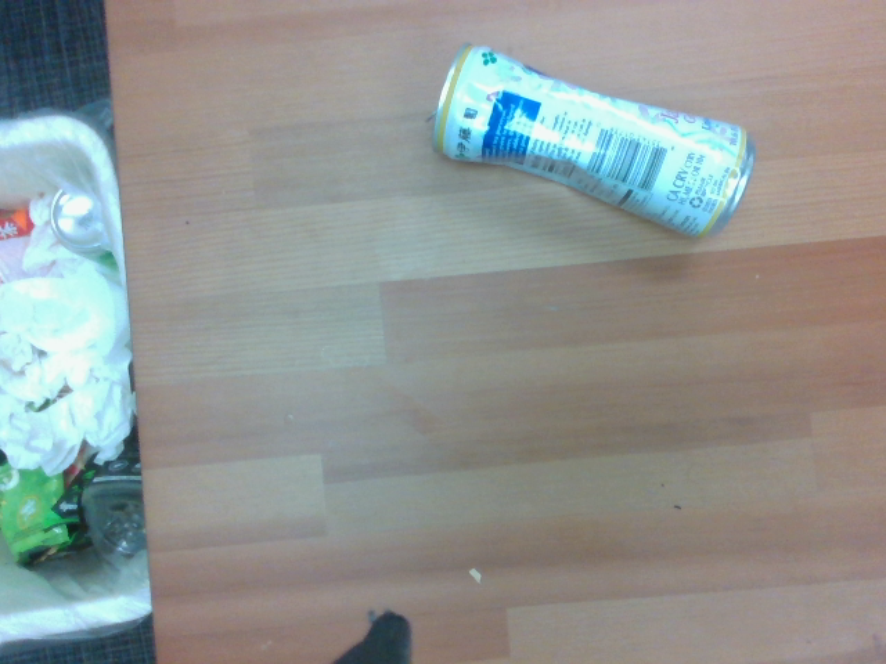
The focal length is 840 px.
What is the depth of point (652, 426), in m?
0.43
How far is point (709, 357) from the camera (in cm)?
43.6
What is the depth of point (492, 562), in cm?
43.4
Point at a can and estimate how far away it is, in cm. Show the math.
Pixel: (597, 137)
Opposite edges: (441, 94), (746, 191)
Size in pixels = √((746 − 441)² + (191 − 94)²) = 320 px
True size ≈ 14.7 cm
Distance from the camera = focal length × true size ÷ size in pixels = 840 × 14.7 ÷ 320 = 38.6 cm
